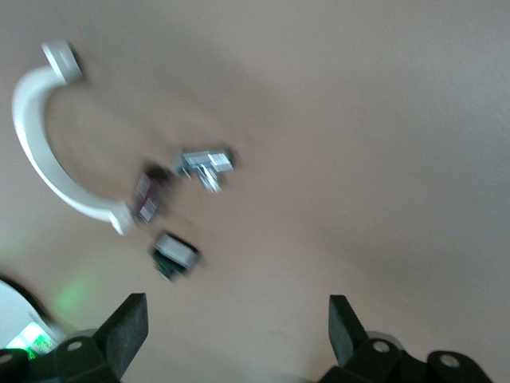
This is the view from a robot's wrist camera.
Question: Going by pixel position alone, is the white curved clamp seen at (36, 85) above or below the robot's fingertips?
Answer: above

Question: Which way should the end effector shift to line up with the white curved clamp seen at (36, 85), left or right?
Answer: left

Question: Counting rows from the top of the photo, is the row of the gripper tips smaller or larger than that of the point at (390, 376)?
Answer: smaller

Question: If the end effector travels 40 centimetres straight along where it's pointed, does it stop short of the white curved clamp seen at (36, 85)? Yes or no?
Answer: no

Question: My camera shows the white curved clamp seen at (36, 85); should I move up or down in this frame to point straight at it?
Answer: up

